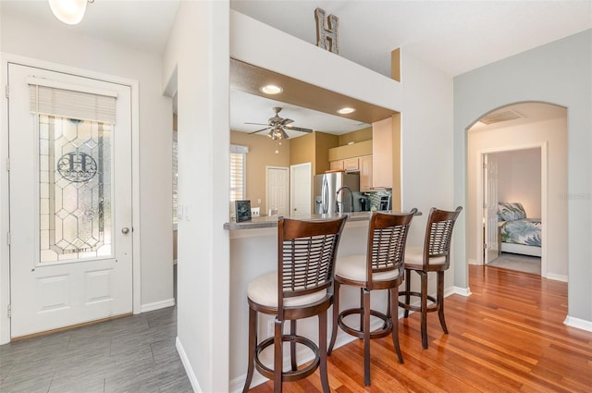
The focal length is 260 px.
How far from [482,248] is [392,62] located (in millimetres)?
4021

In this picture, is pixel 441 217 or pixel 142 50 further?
pixel 142 50

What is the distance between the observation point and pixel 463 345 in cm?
223

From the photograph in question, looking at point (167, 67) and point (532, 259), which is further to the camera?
point (532, 259)

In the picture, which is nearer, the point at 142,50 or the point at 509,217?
the point at 142,50

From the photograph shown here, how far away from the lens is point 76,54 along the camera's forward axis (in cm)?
253

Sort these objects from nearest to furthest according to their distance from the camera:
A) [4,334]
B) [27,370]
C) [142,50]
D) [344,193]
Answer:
[27,370]
[4,334]
[142,50]
[344,193]

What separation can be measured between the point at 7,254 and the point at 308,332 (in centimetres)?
263

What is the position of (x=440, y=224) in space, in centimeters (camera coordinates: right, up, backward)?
(120, -23, -219)

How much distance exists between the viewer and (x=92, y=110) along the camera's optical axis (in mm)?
2592

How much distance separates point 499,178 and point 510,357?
650 centimetres

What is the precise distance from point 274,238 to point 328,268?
0.50m

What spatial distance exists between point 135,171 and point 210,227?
6.17ft

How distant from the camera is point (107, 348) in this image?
85.4 inches

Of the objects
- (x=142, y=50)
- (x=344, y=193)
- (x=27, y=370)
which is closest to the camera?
(x=27, y=370)

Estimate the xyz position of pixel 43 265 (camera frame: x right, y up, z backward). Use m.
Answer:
(-2.30, -0.63, -2.39)

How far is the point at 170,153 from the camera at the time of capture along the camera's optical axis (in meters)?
3.06

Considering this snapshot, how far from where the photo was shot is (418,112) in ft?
9.84

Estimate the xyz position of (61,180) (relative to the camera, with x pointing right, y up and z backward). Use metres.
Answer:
(-2.22, 0.15, -2.49)

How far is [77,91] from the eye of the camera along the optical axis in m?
2.52

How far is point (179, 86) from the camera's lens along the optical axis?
7.06 ft

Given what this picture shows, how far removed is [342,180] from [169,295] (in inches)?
144

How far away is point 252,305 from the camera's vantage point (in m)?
1.50
